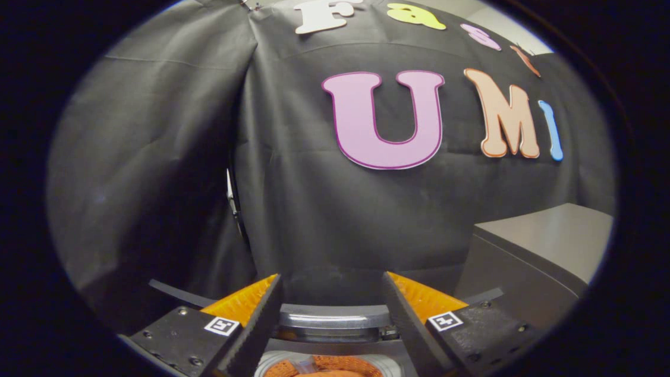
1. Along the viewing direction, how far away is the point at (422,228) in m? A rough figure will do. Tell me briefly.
0.33 metres.
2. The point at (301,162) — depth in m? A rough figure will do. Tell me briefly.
0.34 metres or so.
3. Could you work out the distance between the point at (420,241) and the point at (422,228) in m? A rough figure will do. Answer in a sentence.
I get 0.03 metres.
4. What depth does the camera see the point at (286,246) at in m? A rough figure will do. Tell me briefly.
Looks like 0.35 metres.
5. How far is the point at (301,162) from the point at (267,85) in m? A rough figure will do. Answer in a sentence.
It comes to 0.21 metres.
